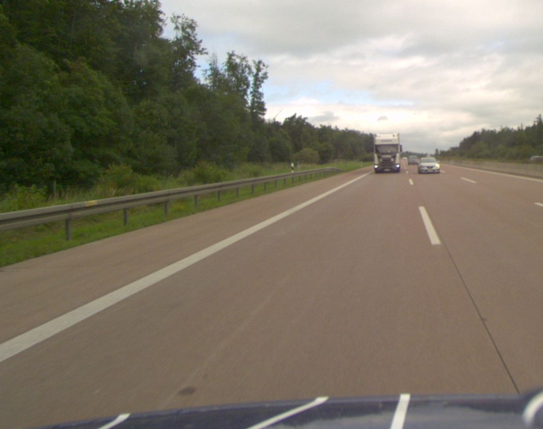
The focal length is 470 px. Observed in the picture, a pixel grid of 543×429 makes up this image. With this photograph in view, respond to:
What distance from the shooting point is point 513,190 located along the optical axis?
59.4 ft

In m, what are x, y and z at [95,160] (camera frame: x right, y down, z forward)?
(-14.46, -5.11, 47.45)

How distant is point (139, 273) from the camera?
26.7ft

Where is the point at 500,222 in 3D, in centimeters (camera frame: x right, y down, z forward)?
(534, 28, 1008)

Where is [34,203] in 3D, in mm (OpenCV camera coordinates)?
(-8640, -602, 21771)

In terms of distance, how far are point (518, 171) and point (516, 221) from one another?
25136 mm

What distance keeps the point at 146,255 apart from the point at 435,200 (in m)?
10.1

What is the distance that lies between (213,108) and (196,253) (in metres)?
65.8

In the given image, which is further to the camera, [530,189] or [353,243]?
[530,189]

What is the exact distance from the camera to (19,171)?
4128 cm

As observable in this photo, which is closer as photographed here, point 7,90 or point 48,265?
point 48,265

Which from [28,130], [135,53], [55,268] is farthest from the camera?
[135,53]

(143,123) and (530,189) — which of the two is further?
(143,123)

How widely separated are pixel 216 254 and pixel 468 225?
5.44 m

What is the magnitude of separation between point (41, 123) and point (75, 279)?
34813 millimetres

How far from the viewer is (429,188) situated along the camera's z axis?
21.9m

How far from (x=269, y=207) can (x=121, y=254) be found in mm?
7521

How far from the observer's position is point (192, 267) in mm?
8492

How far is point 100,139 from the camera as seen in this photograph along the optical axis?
5059cm

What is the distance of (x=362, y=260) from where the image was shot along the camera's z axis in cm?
767

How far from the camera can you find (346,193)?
70.0 ft

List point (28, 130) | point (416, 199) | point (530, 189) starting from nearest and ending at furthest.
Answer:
1. point (416, 199)
2. point (530, 189)
3. point (28, 130)

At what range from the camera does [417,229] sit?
1015cm
